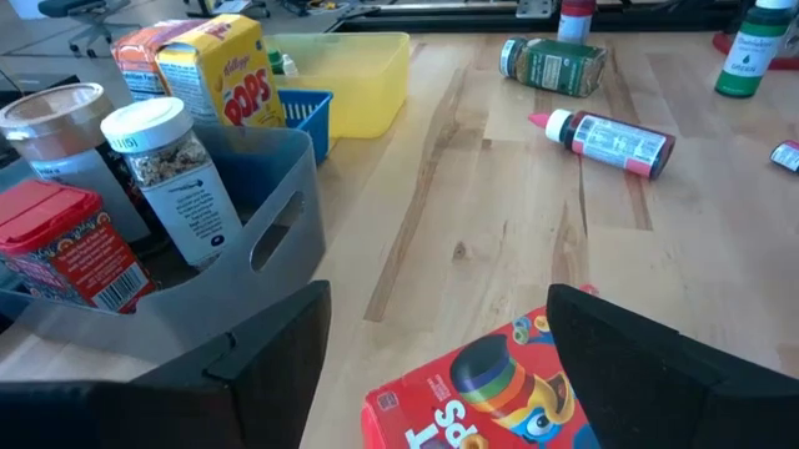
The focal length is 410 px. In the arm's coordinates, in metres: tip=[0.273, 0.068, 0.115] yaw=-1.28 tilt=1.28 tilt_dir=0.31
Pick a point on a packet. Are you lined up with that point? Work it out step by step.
Packet: pixel (492, 393)
Spot straight below the gripper: (446, 432)
Offset right in the picture ≈ 0.020 m
Offset up in the picture ≈ 0.014 m
Picture right, in the arm's axes = (cos(yaw), sin(yaw)) = (cos(-1.28), sin(-1.28)) = (0.287, -0.958)
Picture up, in the arm's axes = (-sin(yaw), cos(yaw)) = (0.958, 0.287)
Move = offset right × picture right + offset up × picture up = 0.020 × (0.287, -0.958) + 0.014 × (0.958, 0.287) = (0.019, -0.015) m
Goal = tip + move = (0.273, 0.068) + (0.019, -0.015) = (0.292, 0.053) m
Distance to move = √(0.019² + (-0.015)²) = 0.024 m
Lined up (within 0.02 m)? 0.024 ≥ 0.02, so no
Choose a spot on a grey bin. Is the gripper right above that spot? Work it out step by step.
Grey bin: pixel (187, 311)
Spot straight below the gripper: (446, 432)
Offset right in the picture ≈ -0.108 m
Offset up in the picture ≈ 0.044 m
Picture right, in the arm's axes = (cos(yaw), sin(yaw)) = (cos(-1.28), sin(-1.28)) = (0.287, -0.958)
Picture up, in the arm's axes = (-sin(yaw), cos(yaw)) = (0.958, 0.287)
Move = offset right × picture right + offset up × picture up = -0.108 × (0.287, -0.958) + 0.044 × (0.958, 0.287) = (0.011, 0.116) m
Goal = tip + move = (0.273, 0.068) + (0.011, 0.116) = (0.284, 0.184) m
Distance to move = √(0.011² + 0.116²) = 0.117 m
Lined up (within 0.02 m)? 0.117 ≥ 0.02, so no
